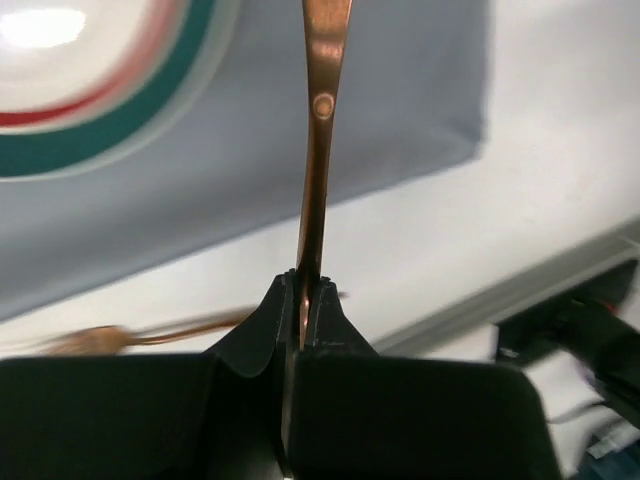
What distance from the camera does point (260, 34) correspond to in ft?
0.63

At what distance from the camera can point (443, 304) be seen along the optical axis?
1.213ft

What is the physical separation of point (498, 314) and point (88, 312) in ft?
1.20

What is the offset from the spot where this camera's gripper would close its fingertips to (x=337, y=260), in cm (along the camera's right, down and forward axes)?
(1.9, -0.4, 14.3)

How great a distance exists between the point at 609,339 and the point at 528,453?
1.472 ft

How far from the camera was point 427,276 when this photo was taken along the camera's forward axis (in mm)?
340

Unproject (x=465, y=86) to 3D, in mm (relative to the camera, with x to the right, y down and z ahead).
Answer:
(94, -102, 253)

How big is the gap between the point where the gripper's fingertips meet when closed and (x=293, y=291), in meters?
0.02

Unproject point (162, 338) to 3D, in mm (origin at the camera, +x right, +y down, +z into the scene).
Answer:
(-108, 65, 269)

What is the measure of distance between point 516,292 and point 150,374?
42.7 cm

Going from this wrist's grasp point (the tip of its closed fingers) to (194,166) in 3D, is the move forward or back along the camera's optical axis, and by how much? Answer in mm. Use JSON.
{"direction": "forward", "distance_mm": 62}

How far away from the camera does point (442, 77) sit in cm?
23.6

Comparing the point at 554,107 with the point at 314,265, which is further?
the point at 554,107

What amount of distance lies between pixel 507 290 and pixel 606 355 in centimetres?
10.8

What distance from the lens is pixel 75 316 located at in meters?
0.24

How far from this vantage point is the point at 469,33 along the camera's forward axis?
0.771ft

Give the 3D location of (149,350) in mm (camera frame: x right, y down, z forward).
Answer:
(-118, 74, 271)

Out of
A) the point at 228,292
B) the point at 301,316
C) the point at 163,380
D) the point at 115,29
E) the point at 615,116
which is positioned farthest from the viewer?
the point at 615,116

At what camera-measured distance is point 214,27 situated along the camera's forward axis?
184 millimetres

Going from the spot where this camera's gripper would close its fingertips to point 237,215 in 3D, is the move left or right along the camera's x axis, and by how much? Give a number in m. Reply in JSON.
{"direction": "left", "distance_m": 0.042}

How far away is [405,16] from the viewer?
0.21 m

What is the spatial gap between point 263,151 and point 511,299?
0.31m

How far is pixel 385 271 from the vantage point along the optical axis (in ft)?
1.04

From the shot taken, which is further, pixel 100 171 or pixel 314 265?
pixel 100 171

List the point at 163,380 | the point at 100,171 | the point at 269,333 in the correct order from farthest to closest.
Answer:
the point at 100,171, the point at 269,333, the point at 163,380

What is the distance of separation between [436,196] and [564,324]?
0.25 m

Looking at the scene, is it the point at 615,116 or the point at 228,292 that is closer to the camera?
the point at 228,292
